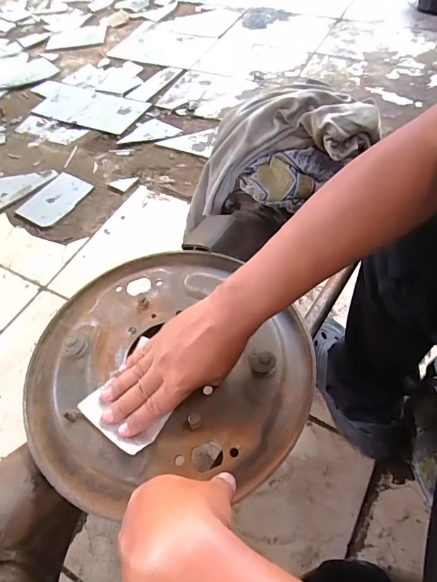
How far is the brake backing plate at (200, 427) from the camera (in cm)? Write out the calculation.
Edge pixels: (23, 385), (314, 384)
Actual span: about 31.8 cm
Span in pixels = sqrt((314 - 23)^2 + (385 - 384)^2) = 291 px
Focal length: about 400 px
Distance = focal length * actual span / span in pixels = 400 * 31.8 / 291 = 43.7 cm
